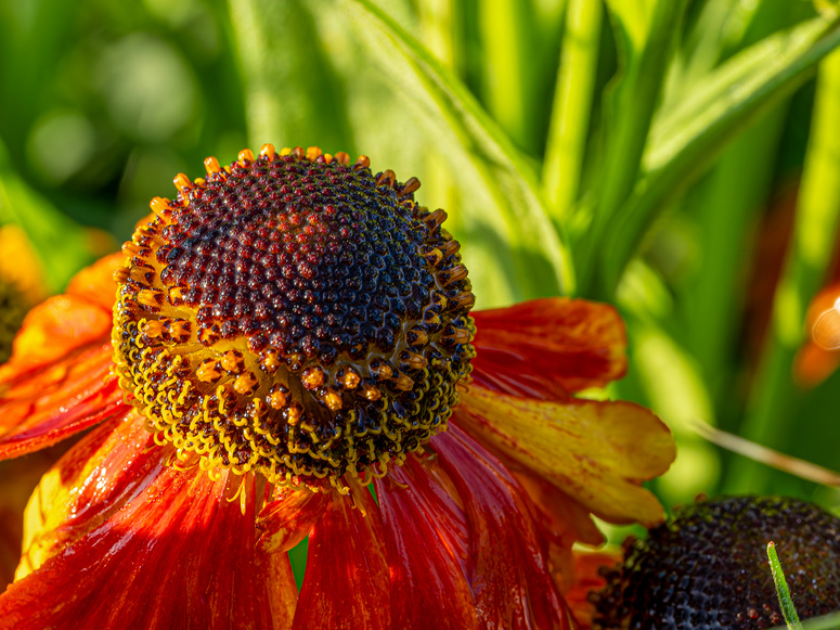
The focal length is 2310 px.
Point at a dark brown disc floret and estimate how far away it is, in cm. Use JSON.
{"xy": [294, 318], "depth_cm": 13.3}
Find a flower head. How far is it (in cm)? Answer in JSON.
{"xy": [292, 448], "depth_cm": 13.3}
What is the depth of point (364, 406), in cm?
13.4
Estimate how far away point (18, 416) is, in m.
0.142
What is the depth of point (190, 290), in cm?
13.4
